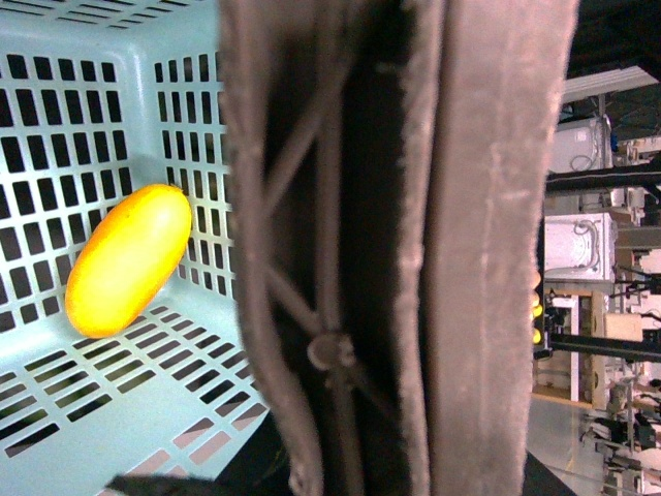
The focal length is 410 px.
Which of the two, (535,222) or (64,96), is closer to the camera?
(535,222)

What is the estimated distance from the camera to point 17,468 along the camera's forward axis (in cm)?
21.1

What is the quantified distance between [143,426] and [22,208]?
161 mm

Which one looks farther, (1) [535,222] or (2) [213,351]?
(2) [213,351]

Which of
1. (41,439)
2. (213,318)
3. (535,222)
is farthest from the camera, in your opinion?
(213,318)

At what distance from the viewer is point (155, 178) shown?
31.0 cm

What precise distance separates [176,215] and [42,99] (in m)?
0.106

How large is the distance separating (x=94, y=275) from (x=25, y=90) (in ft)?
0.390

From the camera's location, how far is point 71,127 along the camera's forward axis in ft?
0.875

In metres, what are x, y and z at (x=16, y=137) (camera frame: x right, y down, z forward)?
(-0.201, -0.074, 0.261)

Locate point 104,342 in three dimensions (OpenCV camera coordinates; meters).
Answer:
(-0.157, 0.062, 0.286)

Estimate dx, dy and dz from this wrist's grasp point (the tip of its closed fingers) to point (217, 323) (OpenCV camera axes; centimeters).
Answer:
(-9.6, 3.3, 21.6)

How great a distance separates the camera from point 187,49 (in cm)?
26.8

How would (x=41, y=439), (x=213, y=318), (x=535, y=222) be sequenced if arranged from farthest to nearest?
(x=213, y=318) → (x=41, y=439) → (x=535, y=222)

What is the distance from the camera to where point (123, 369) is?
0.878 ft

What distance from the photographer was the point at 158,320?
0.314m

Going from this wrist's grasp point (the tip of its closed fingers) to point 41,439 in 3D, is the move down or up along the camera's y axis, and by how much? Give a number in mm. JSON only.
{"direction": "down", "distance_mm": 80}

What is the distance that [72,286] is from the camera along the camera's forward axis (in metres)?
0.276

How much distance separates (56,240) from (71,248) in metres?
0.011

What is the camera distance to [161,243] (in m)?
0.295

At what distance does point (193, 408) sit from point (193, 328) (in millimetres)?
75

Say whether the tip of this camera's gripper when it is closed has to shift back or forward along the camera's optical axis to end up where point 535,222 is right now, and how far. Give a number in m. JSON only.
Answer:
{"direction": "back", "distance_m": 0.025}

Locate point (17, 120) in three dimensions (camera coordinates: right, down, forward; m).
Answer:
(-0.193, -0.082, 0.252)

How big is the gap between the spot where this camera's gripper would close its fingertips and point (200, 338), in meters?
0.230

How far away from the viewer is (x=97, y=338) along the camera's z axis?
0.956ft

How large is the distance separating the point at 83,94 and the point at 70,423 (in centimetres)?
20.4
